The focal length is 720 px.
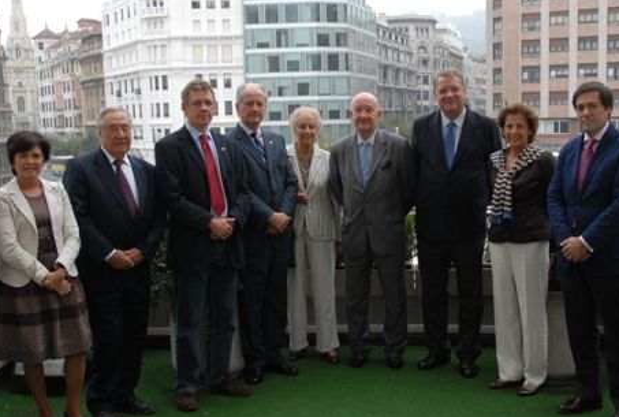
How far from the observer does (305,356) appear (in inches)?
172

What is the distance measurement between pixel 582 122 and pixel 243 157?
5.58 ft

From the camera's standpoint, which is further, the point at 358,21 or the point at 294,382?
the point at 358,21

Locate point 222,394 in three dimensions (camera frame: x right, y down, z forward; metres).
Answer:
(-0.46, 0.98, 3.78)

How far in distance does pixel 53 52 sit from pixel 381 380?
407cm

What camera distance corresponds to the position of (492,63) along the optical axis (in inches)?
244

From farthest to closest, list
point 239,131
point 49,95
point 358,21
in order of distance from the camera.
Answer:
point 358,21 > point 49,95 > point 239,131

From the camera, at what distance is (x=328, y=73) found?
5.92 metres

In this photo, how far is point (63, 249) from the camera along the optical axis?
3088 millimetres

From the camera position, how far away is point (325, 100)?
506 cm

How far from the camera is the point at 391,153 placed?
4.00 metres

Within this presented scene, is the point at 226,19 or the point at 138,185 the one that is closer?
the point at 138,185

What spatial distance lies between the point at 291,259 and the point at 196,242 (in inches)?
32.0

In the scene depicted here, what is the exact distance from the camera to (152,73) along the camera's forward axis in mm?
5936

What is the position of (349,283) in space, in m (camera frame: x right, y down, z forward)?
(0.23, 0.44, 4.19)

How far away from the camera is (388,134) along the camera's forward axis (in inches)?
160

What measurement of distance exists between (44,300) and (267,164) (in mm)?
1383

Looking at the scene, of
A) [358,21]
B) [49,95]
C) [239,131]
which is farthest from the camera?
[358,21]

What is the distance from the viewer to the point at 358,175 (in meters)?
4.03

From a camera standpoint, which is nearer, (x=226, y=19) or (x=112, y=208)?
(x=112, y=208)

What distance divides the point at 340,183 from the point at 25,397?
205 cm

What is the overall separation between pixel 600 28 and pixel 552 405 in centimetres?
415

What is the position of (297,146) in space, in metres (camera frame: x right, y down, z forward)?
(-0.07, -0.36, 4.22)
